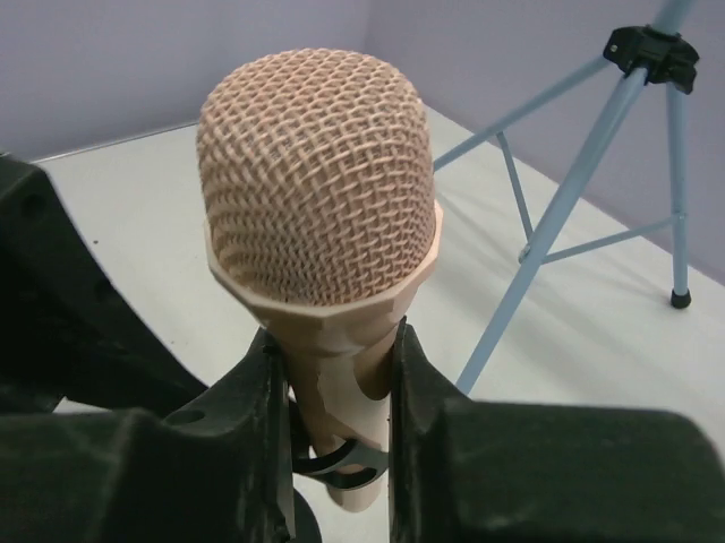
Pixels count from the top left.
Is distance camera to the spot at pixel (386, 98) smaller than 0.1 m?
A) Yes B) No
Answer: A
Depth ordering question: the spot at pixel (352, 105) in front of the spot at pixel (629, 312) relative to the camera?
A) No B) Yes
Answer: B
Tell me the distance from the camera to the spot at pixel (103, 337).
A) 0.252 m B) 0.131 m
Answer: B
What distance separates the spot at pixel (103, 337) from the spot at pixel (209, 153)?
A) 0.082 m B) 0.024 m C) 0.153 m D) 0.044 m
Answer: A
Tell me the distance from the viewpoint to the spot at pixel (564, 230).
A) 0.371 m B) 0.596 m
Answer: B
